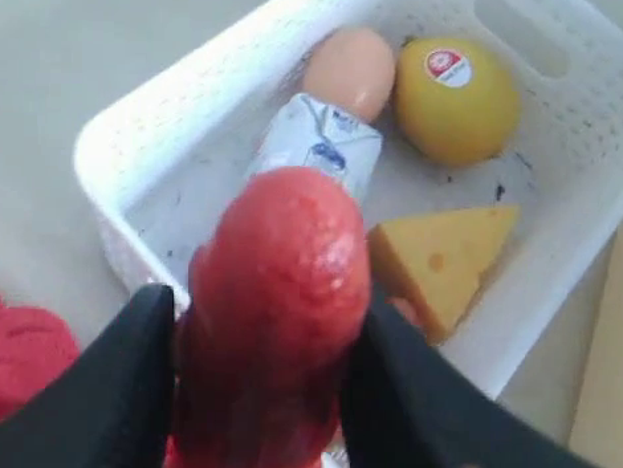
What does the lemon measure across in centimetres? Format: JSON
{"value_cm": 5.7}
Find the distance between the white lattice basket and the camera. I need it in centimetres. Format: JSON
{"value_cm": 23.6}
the red sausage-like toy or the cheese wedge nearer to camera
Format: JSON
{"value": "red sausage-like toy"}
What's the depth of the small milk carton in this frame in centimetres? Format: JSON
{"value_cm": 26.4}
How far from the camera would you say the lemon is in centimetres? Format: JSON
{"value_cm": 29.6}
